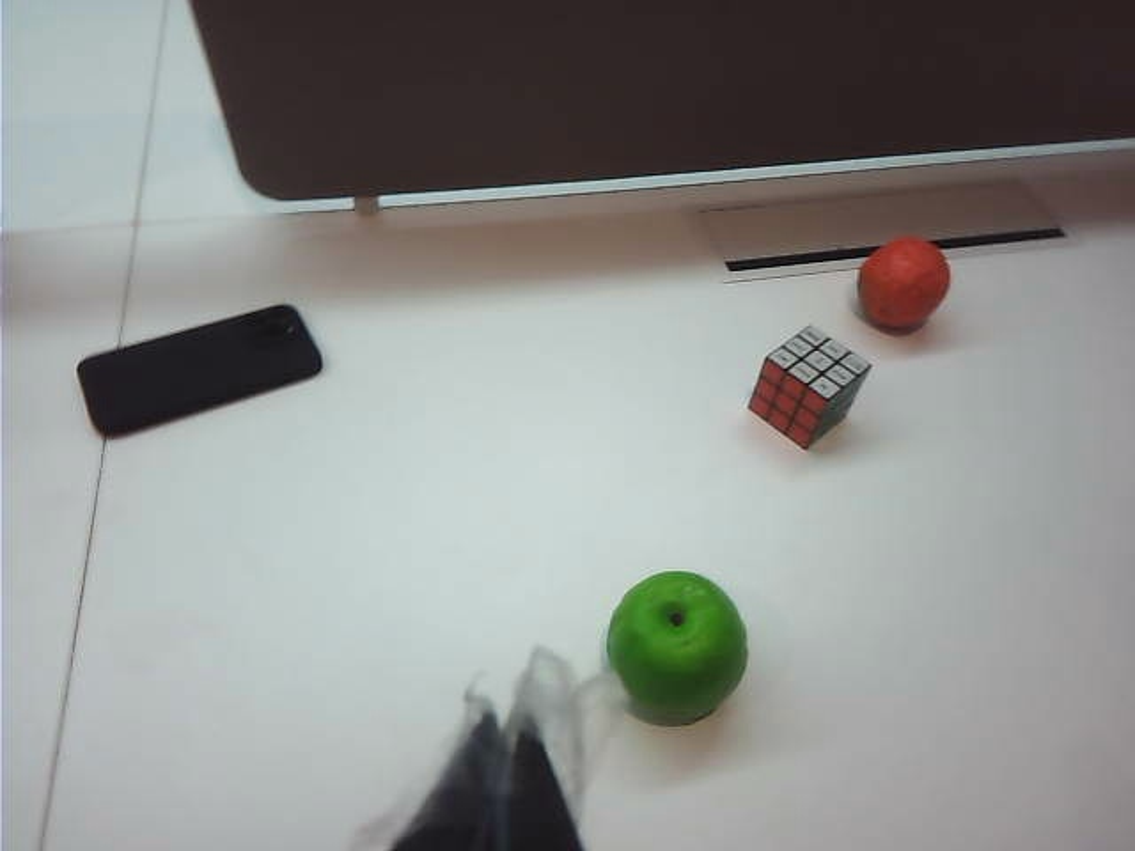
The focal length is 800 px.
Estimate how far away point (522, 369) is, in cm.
64.5
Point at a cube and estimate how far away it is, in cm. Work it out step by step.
Pixel: (811, 383)
Edges: (779, 430), (833, 340)
Apparent size = √((833 − 779)² + (430 − 340)²) = 105 px
Physical size ≈ 7.8 cm
Depth = focal length × physical size ÷ apparent size = 800 × 7.8 ÷ 105 = 59.4 cm
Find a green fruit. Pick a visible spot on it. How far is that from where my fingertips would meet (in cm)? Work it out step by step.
Where the fingertips would meet: pixel (503, 750), depth ≈ 9.5 cm
Green fruit: pixel (674, 648), depth ≈ 43.2 cm
Forward = object depth − fingertip depth = 43.2 − 9.5 = 33.7 cm
Right of the fingertips ≈ 5.9 cm
Down from the fingertips ≈ 8.1 cm
Distance = √(forward² + right² + down²) = √(33.7² + 5.9² + 8.1²) = 35.2 cm
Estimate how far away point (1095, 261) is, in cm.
79.6
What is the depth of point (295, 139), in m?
0.674
